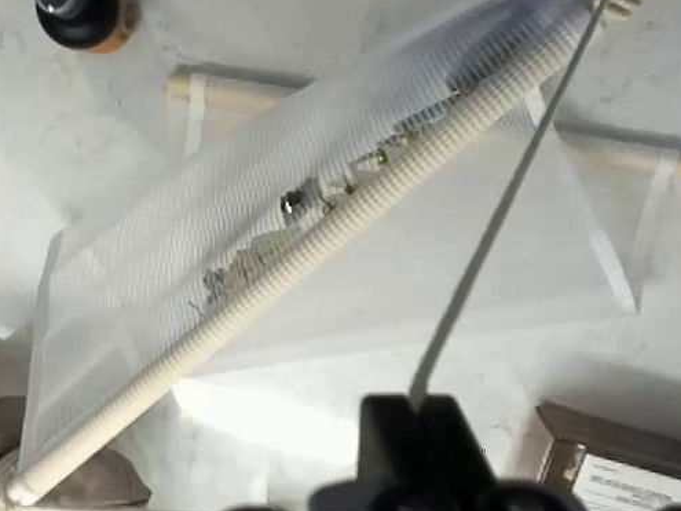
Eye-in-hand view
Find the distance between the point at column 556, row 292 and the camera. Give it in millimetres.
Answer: I'd say 683mm.
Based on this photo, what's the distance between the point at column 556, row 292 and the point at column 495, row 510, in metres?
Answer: I'd say 0.568m.
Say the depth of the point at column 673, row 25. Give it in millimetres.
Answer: 657mm or so.
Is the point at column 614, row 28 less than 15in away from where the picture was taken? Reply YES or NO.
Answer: NO
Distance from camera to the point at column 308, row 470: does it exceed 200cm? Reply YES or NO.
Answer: NO
